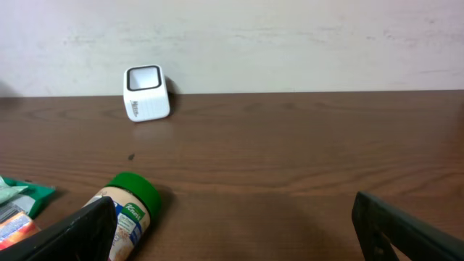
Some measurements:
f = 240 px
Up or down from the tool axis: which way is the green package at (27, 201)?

down

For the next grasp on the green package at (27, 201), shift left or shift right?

left

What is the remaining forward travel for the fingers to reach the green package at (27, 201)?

0.159 meters

